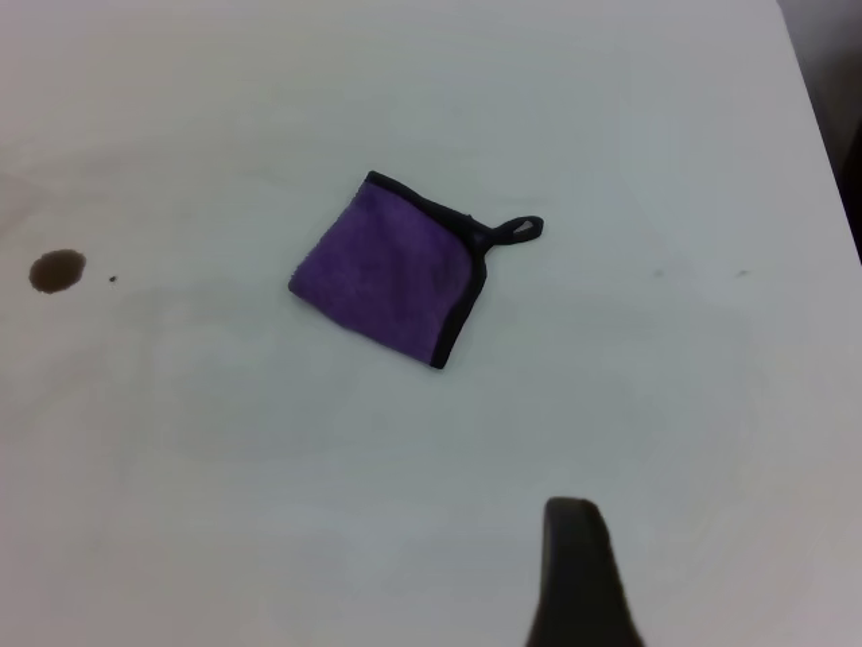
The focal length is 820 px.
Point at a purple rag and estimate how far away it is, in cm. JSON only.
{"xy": [391, 268], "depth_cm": 55.2}
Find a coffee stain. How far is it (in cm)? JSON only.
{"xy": [57, 271], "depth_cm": 55.5}
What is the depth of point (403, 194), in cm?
57.9
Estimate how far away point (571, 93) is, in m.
0.657
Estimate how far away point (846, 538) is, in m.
0.477
